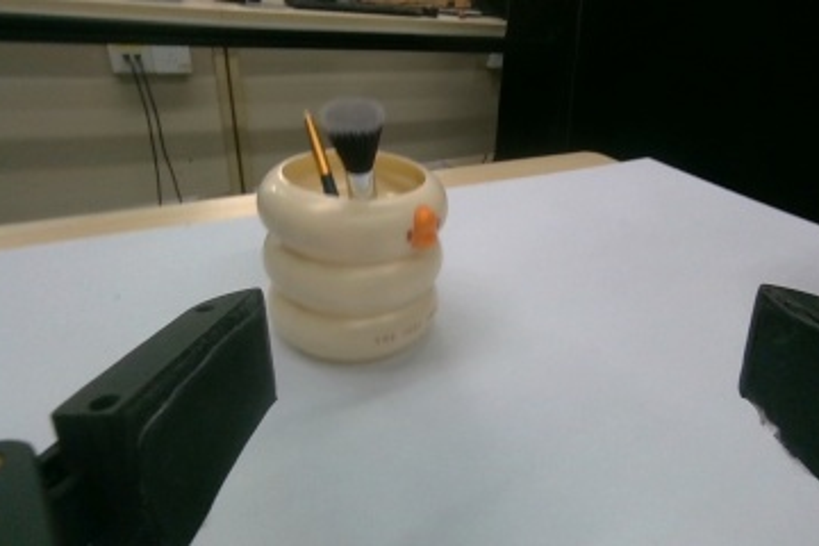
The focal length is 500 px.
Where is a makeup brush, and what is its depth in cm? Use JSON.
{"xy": [351, 117], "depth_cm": 20.9}
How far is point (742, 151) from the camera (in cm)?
110.4
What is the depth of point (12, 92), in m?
1.093
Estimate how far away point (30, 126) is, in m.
1.135
